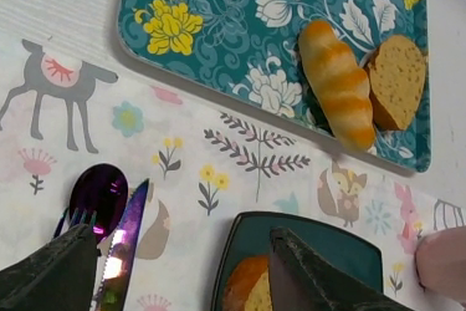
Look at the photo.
> If the camera swivels sideways, in which direction, right or left, is the croissant lost before it is ever centred?
left
> If I push the croissant from its right side, will it move away from the centre or toward the centre of the photo?
toward the centre
